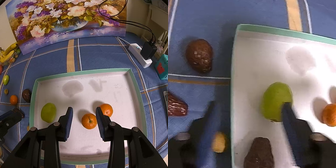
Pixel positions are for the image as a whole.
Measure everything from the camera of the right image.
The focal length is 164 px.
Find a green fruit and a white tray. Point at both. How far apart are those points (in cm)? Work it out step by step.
Green fruit: at (276, 101), depth ~ 18.2 cm
White tray: at (301, 35), depth ~ 24.2 cm
Offset across the image ~ 9.9 cm
Depth offset = 24.2 - 18.2 = 6.0 cm
Distance = sqrt(offset across the image**2 + depth offset**2) = sqrt(9.9**2 + 6.0**2) = 11.6 cm
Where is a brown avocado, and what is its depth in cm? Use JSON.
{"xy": [259, 160], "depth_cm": 16.2}
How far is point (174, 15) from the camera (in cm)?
22.1
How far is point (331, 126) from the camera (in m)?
0.208
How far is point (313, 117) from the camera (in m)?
0.221
